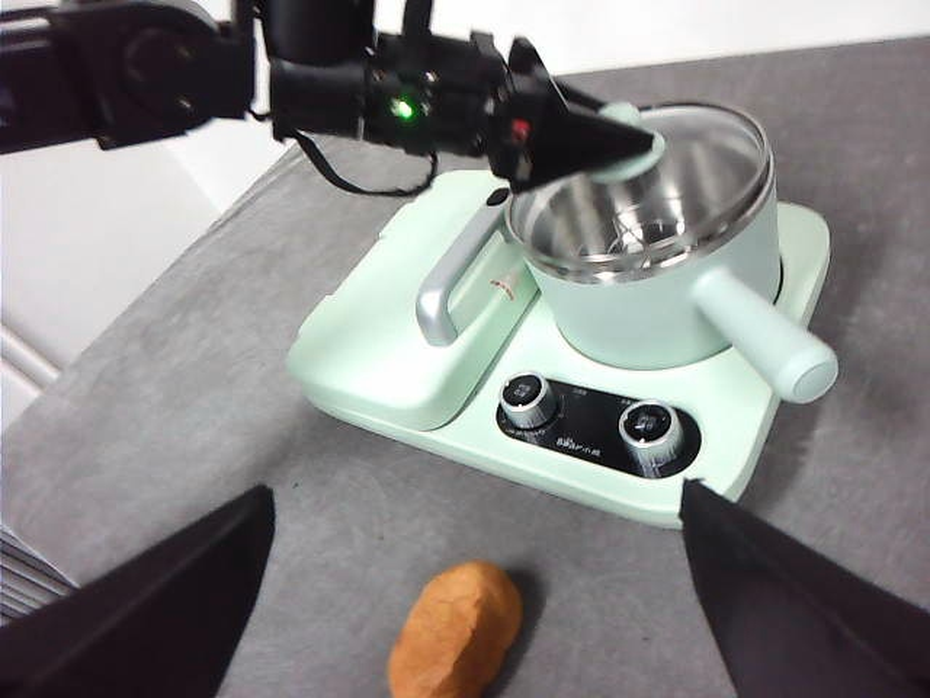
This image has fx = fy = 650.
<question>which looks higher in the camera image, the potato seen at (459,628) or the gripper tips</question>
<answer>The gripper tips.</answer>
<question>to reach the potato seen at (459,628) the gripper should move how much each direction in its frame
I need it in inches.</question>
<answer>0.4 inches to the left, then 8.0 inches down, then 7.0 inches forward.</answer>
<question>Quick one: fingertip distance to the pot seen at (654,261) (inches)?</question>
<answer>Roughly 10.0 inches.</answer>
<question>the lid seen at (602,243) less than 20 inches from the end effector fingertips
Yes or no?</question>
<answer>Yes.</answer>
